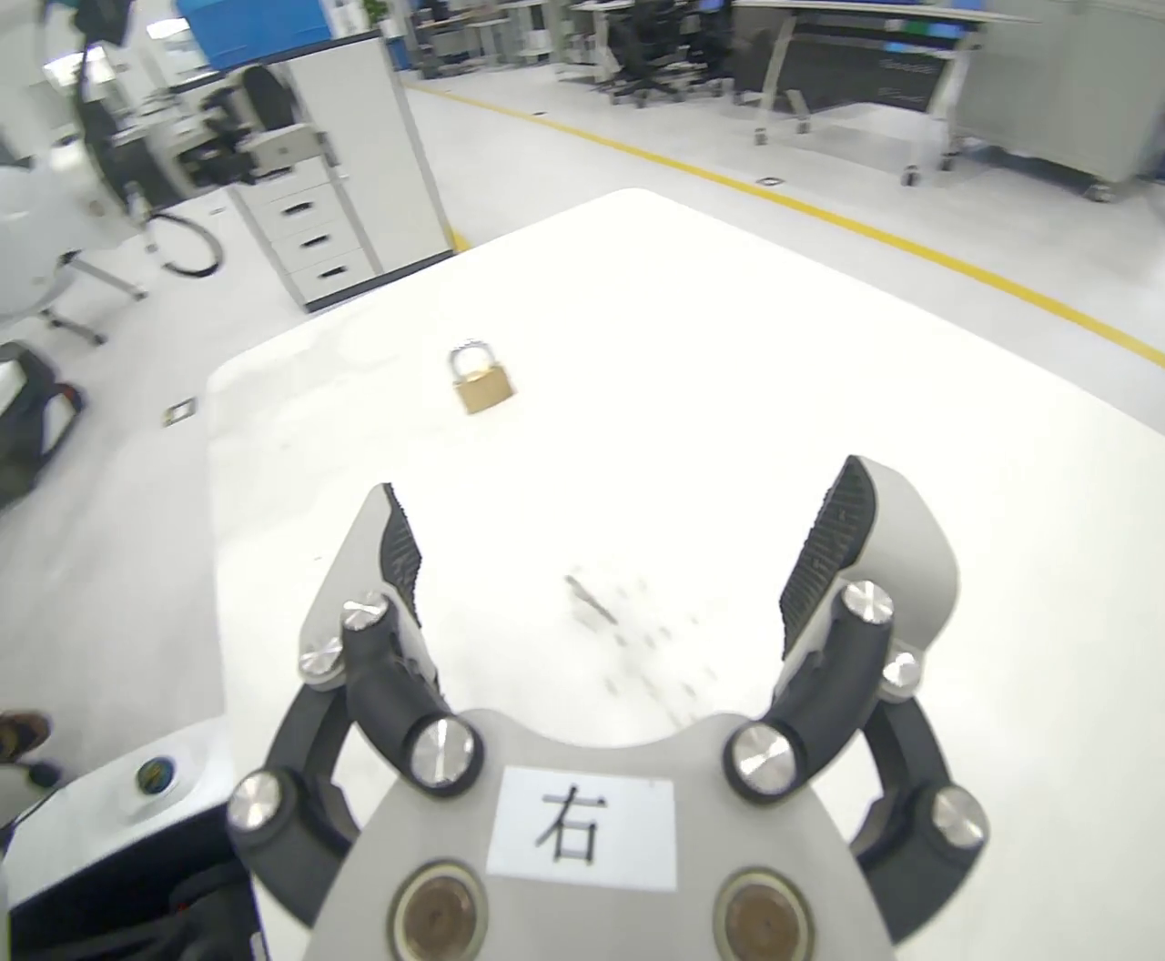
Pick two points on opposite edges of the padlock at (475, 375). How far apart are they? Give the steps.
Real size ~ 3.9 cm
Edge pixels: (454, 385), (499, 364)
Size in the image = sqrt((499 - 454)**2 + (385 - 364)**2) = 50 px
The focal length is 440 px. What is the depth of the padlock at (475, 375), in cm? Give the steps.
Depth = focal length * real size / size in the image = 440 * 3.9 / 50 = 34.3 cm
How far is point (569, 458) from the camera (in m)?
0.325
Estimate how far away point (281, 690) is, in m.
0.248
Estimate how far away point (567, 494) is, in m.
0.304
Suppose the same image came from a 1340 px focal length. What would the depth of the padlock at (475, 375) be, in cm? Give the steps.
Depth = focal length * real size / size in the image = 1340 * 3.9 / 50 = 104.5 cm
